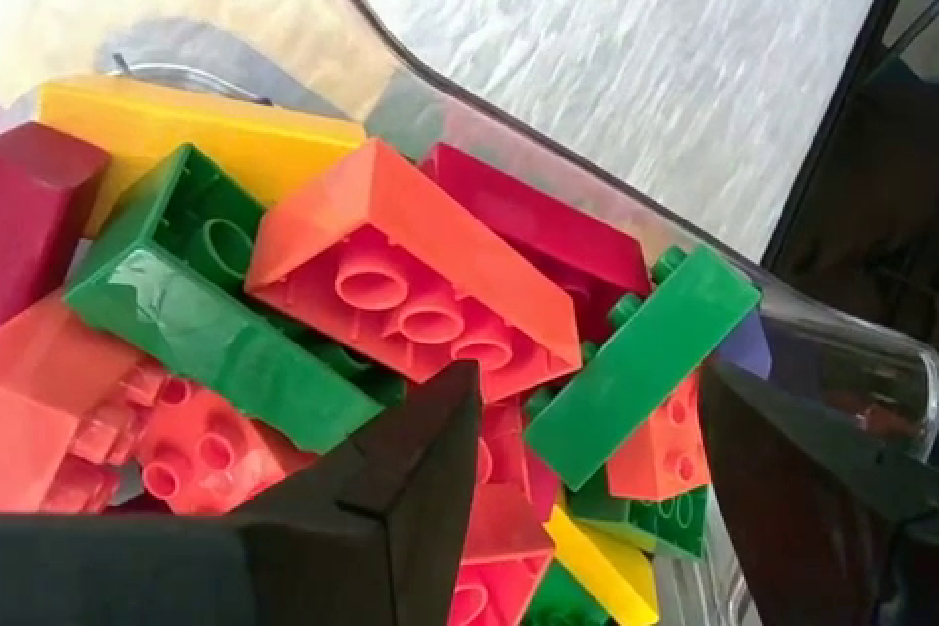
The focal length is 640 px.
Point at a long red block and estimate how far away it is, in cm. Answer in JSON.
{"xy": [380, 264], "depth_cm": 11.2}
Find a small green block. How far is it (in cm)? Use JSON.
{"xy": [660, 526], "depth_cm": 21.6}
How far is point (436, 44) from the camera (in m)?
0.201
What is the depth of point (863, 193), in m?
0.589
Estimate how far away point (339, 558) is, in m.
0.052
